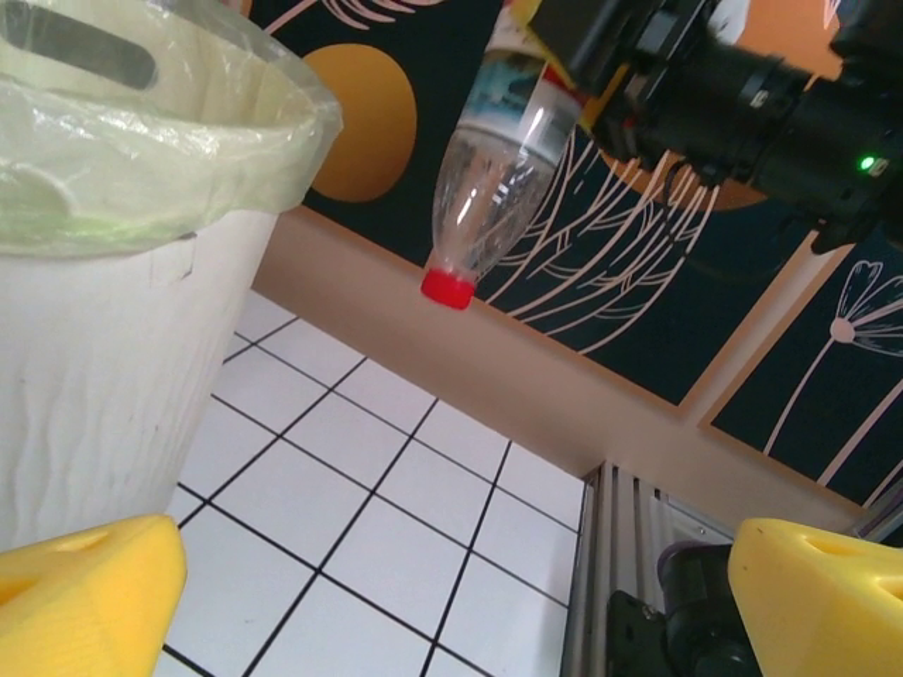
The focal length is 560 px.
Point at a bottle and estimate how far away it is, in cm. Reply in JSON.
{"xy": [522, 112], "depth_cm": 28.3}
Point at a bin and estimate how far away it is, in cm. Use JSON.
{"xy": [164, 127], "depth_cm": 18.4}
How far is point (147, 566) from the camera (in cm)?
8.4
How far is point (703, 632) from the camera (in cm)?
35.1
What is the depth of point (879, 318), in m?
0.575
